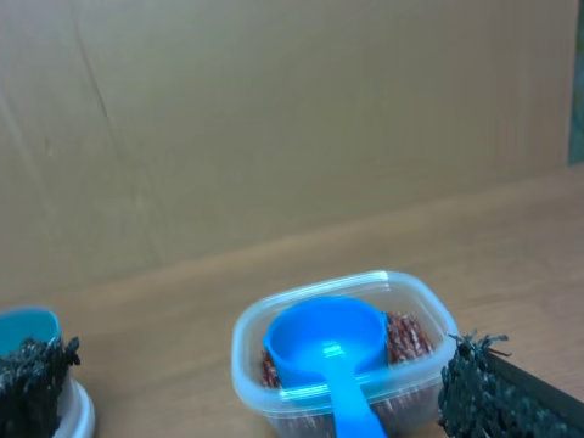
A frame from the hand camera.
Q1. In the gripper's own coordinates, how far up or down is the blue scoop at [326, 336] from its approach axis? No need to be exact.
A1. 6 inches down

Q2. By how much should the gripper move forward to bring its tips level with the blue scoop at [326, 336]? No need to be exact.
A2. 7 inches

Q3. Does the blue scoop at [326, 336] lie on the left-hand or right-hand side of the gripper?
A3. Right

